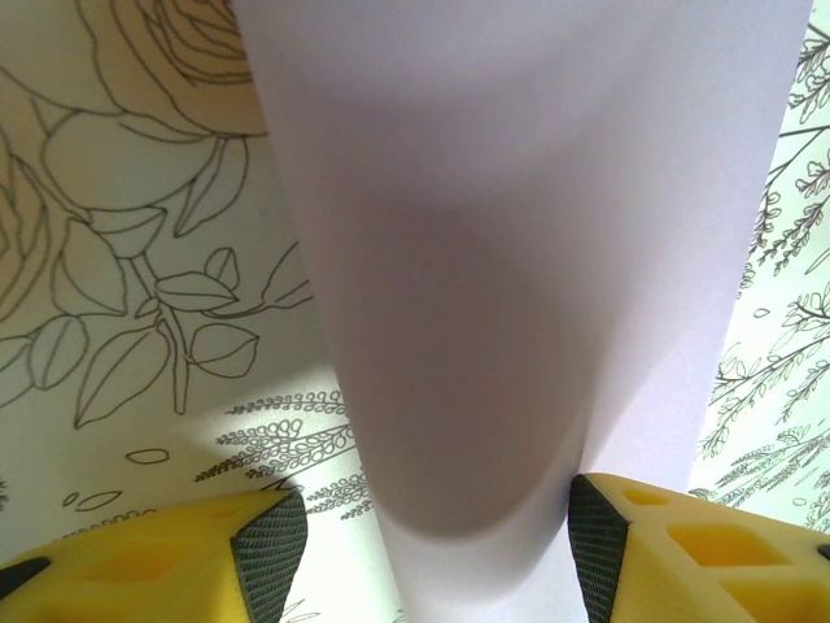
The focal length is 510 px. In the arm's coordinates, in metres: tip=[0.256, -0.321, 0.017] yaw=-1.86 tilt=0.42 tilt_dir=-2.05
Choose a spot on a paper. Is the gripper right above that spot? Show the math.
Paper: pixel (519, 258)
Spot straight below the gripper: (425, 491)
Gap right in the picture ≈ 0.016 m
Gap up in the picture ≈ 0.045 m
Picture right, in the arm's axes = (cos(yaw), sin(yaw)) = (cos(-1.86), sin(-1.86)) = (-0.285, -0.958)
Picture up, in the arm's axes = (-sin(yaw), cos(yaw)) = (0.958, -0.285)
Move = gap right * picture right + gap up * picture up = 0.016 * (-0.285, -0.958) + 0.045 * (0.958, -0.285) = (0.039, -0.028) m
New position = tip + move = (0.256, -0.321) + (0.039, -0.028) = (0.295, -0.349) m
Distance to move = sqrt(0.039^2 + (-0.028)^2) = 0.048 m
Lined up (within 0.02 m)? 0.048 >= 0.02, so no
